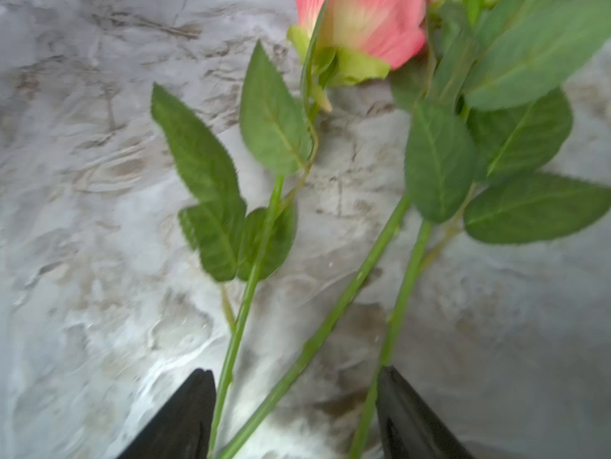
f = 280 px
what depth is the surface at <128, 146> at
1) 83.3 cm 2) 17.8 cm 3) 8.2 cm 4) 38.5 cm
2
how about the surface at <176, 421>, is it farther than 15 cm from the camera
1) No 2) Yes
1
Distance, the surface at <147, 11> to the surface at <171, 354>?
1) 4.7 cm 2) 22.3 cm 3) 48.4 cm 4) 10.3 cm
2
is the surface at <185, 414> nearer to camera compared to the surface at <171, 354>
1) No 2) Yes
2
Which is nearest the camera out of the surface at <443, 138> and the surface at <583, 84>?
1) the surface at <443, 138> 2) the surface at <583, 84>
1
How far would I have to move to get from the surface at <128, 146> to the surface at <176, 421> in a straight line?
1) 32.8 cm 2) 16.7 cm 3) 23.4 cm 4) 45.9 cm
2
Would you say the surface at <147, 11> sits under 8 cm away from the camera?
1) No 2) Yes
1
